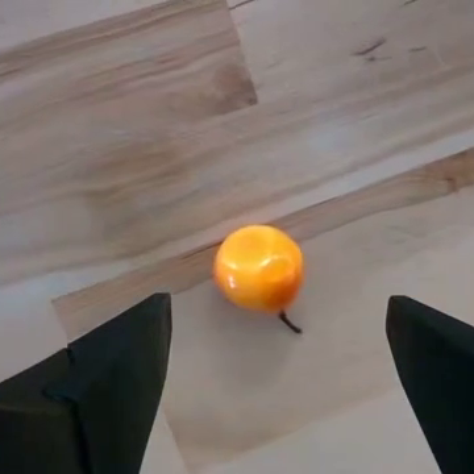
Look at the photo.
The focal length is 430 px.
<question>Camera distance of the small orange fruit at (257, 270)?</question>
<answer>Looking through the camera, the small orange fruit at (257, 270) is about 14.4 cm away.</answer>
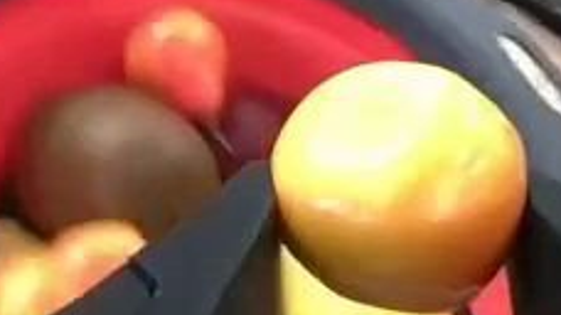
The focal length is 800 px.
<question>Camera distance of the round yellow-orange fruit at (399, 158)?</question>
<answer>Looking through the camera, the round yellow-orange fruit at (399, 158) is about 8.8 cm away.</answer>
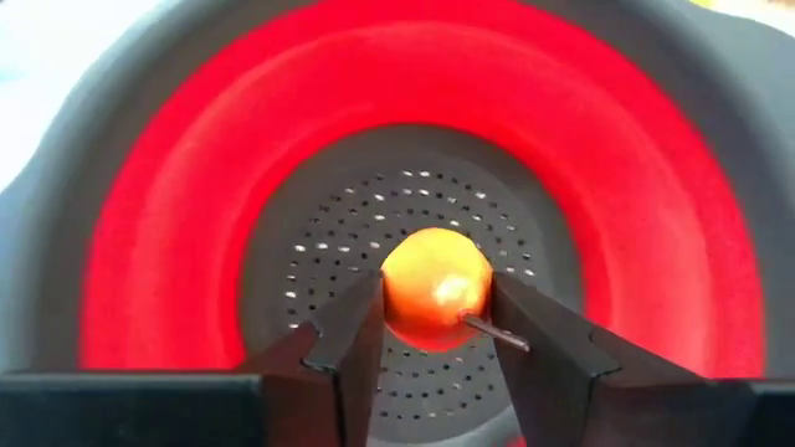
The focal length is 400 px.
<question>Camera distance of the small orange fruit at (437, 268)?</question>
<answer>Looking through the camera, the small orange fruit at (437, 268) is about 9.5 cm away.</answer>
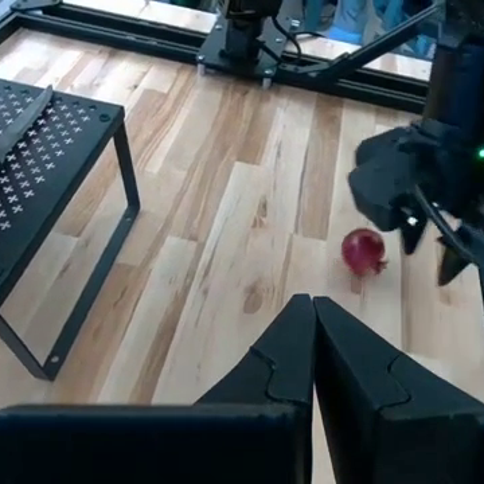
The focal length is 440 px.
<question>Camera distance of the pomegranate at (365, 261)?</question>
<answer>Looking through the camera, the pomegranate at (365, 261) is about 46.6 cm away.</answer>
